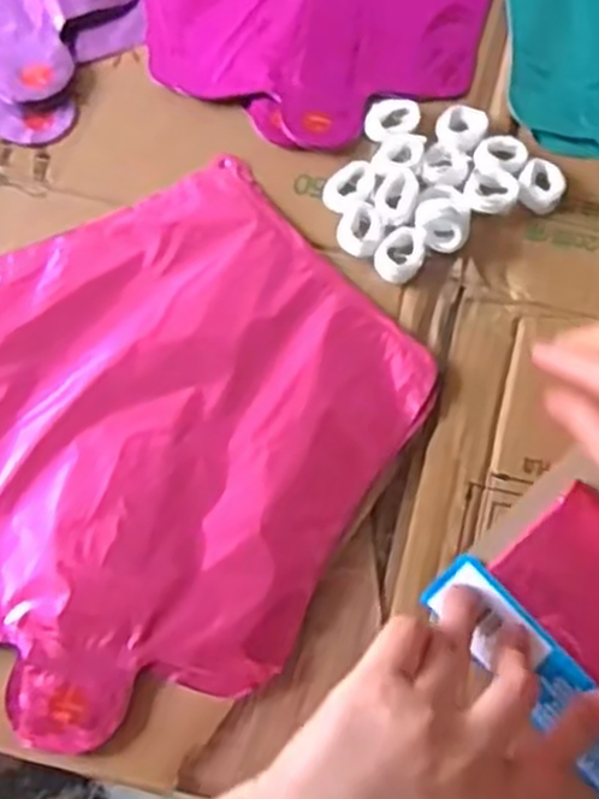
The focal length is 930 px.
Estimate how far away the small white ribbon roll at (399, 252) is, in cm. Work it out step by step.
Edge pixels: (401, 226), (401, 285)
Actual span ≈ 2.9 cm
Span in pixels = 285 − 226 = 59 px
Distance = focal length × actual span / span in pixels = 930 × 2.9 / 59 = 45.7 cm
